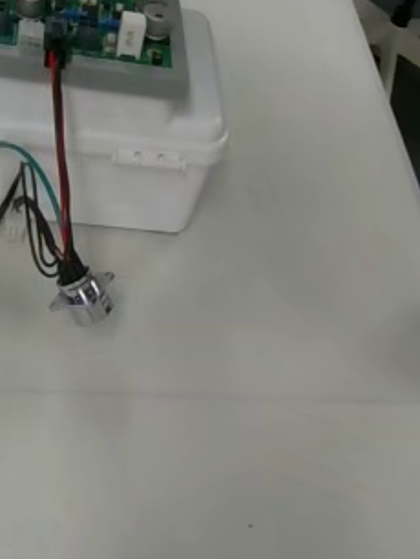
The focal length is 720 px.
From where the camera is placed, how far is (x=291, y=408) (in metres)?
0.493

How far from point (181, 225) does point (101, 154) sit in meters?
0.101

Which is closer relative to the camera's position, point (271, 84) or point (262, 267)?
point (262, 267)

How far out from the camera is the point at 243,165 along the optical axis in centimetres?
63.4

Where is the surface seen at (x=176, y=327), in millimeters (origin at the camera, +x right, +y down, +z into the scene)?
(-24, 34, 509)

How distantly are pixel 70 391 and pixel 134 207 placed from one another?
142mm

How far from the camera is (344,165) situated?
2.201ft

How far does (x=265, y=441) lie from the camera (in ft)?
1.550

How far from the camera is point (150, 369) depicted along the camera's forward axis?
0.483 metres

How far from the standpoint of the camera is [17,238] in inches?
20.48

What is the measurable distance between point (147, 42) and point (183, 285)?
0.175 meters

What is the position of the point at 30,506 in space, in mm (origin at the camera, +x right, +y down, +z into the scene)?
(-102, 130, 409)

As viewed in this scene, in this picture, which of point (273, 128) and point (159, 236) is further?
point (273, 128)

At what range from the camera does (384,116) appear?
73.9 centimetres

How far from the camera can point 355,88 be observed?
0.754 metres

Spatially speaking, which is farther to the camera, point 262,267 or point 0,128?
point 262,267

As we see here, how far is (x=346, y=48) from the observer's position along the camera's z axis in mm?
801

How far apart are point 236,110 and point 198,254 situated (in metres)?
0.190

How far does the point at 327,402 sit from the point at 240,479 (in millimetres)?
92

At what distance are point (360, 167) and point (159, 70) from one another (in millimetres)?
294

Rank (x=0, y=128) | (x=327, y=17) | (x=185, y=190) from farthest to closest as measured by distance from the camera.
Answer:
(x=327, y=17)
(x=185, y=190)
(x=0, y=128)

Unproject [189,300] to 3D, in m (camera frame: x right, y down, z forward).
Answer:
(-0.015, 0.015, 0.527)

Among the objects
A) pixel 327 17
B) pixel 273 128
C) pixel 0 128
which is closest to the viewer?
pixel 0 128
